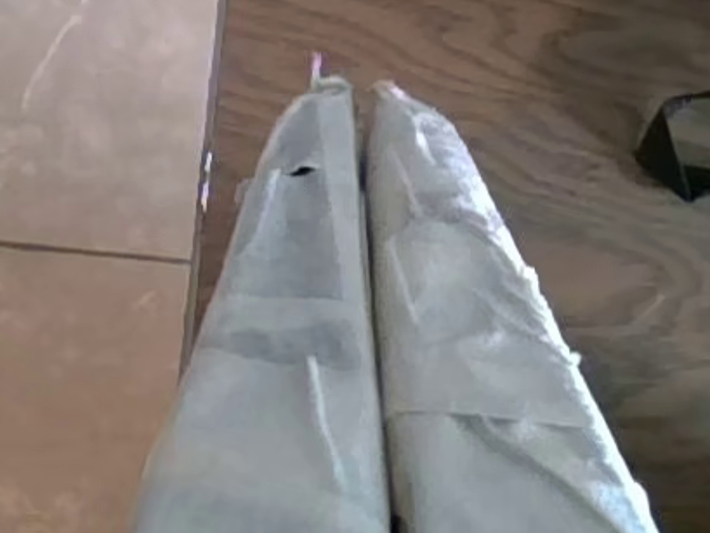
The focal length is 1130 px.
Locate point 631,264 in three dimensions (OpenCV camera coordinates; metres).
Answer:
(0.149, -0.002, 0.610)

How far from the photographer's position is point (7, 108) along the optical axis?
0.575 meters

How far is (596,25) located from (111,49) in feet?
0.865

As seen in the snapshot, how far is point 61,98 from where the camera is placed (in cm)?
57.8

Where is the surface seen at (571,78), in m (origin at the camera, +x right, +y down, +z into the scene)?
(0.119, -0.102, 0.609)

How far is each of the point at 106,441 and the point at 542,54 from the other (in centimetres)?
31.1

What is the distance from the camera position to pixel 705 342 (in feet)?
2.011

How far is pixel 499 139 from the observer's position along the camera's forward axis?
0.605 metres

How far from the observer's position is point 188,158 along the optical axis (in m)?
0.585

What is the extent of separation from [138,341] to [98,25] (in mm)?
171

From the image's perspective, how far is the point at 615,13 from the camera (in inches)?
24.08

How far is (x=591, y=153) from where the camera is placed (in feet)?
1.999

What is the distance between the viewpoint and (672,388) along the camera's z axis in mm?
611

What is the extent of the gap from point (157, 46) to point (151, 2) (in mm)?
24

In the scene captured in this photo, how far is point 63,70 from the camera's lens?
0.579 m

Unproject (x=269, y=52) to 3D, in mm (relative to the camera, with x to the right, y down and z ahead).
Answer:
(-44, -115, 595)
